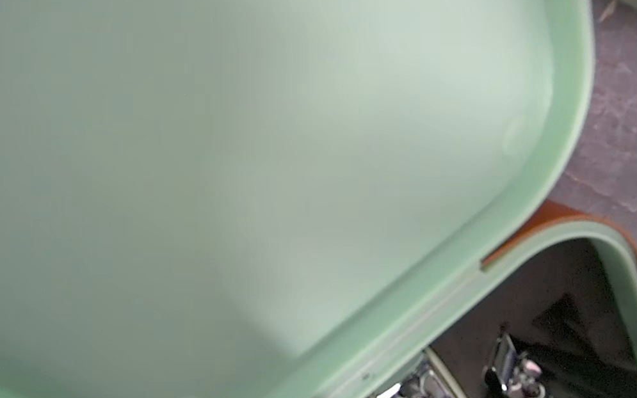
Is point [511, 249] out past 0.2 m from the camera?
no

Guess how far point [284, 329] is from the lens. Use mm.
86 mm

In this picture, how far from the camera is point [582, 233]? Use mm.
94 mm

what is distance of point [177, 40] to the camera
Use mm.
62 mm

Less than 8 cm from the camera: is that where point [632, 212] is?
no

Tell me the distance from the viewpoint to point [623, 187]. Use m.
0.12 m

